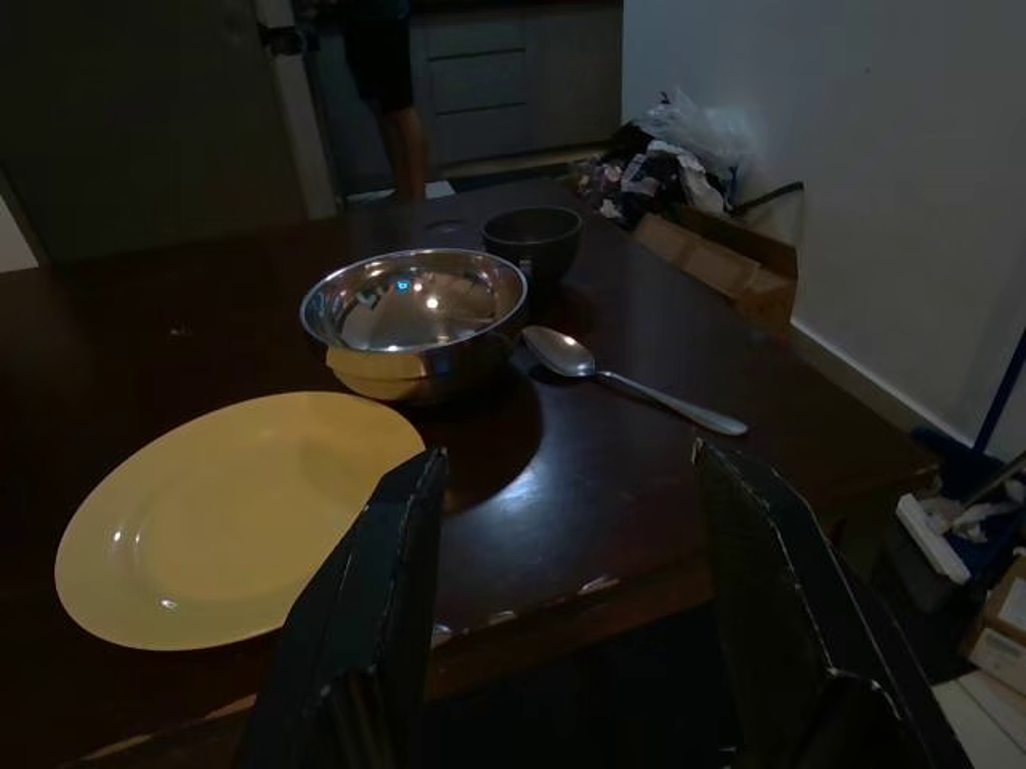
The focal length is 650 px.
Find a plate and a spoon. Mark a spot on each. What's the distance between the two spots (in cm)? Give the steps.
Plate: pixel (189, 551), depth ~ 36.3 cm
Spoon: pixel (565, 356), depth ~ 48.8 cm
Difference in the image plane ~ 24.9 cm
Depth difference = 48.8 - 36.3 = 12.5 cm
Distance = sqrt(difference in the image plane**2 + depth difference**2) = sqrt(24.9**2 + 12.5**2) = 27.9 cm
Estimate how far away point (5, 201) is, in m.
1.005
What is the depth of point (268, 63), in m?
1.074
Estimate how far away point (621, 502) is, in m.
0.378
